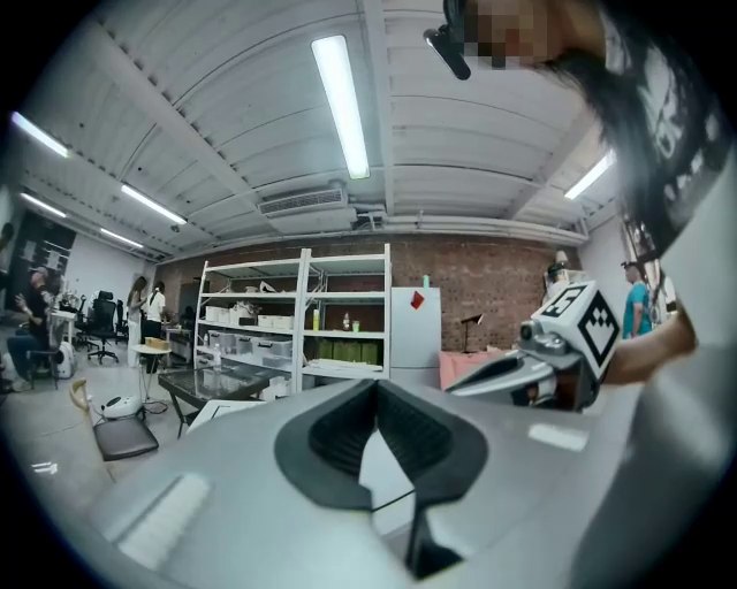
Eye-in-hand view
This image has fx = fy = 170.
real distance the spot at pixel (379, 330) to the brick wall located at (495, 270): 2.03 m
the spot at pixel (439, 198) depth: 2.27 m
